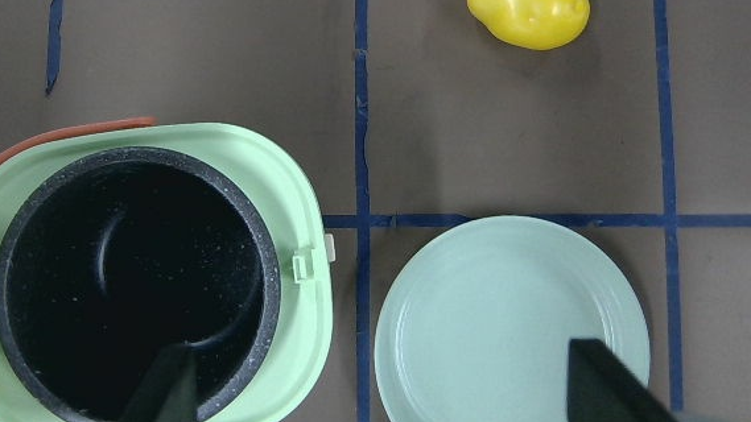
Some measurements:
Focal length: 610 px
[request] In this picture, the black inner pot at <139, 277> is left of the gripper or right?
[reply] left
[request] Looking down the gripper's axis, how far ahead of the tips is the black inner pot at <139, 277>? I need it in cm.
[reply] 23.2 cm
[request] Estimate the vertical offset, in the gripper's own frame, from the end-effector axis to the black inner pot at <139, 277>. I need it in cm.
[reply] down 6.2 cm
